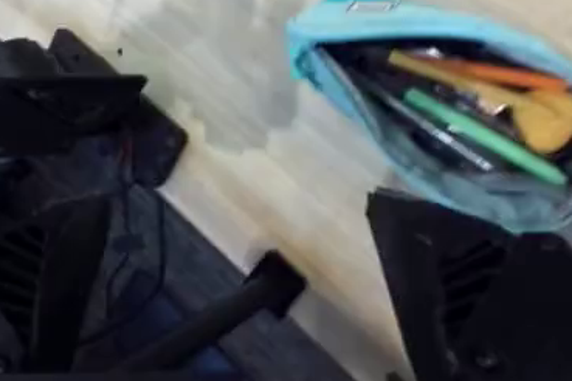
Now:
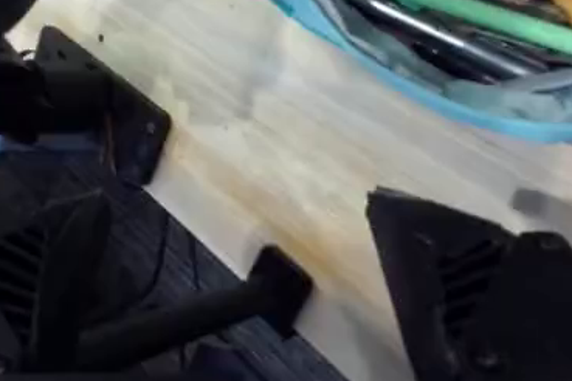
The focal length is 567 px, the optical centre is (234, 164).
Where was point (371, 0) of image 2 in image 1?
[386, 96]
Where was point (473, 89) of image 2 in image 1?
[459, 185]
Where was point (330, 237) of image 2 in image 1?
[324, 251]
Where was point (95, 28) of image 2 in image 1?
[114, 41]
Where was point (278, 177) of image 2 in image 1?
[284, 200]
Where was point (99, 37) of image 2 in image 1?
[119, 51]
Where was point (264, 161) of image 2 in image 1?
[273, 186]
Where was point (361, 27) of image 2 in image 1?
[389, 132]
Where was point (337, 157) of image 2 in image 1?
[335, 192]
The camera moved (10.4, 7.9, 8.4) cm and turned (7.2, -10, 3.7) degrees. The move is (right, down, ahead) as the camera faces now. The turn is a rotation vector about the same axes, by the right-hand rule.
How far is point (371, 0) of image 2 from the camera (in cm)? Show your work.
In image 1: (386, 96)
Lens distortion: small
With the camera's turn undone = (386, 96) rotated by (-7.2, 10, -3.7) degrees = (494, 152)
Parallax in y = 152 - 0 = 152 px
Pixels from centre = 152 - 164 = -12 px
Depth = (focal length × move down - pixels from centre × move ahead) / parallax = (567 × 7.9 - (-12) × 8.4) / 152 = (4479.3 - (-100.8)) / 152 = 4580.1 / 152 = 30.1 cm
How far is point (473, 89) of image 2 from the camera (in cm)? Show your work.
In image 1: (459, 185)
Lens distortion: small
With the camera's turn undone = (459, 185) rotated by (-7.2, 10, -3.7) degrees = (590, 243)
Parallax in y = 243 - 89 = 154 px
Pixels from centre = 243 - 164 = 79 px
Depth = (focal length × move down - pixels from centre × move ahead) / parallax = (567 × 7.9 - 79 × 8.4) / 154 = (4479.3 - 663.6) / 154 = 3815.7 / 154 = 24.8 cm
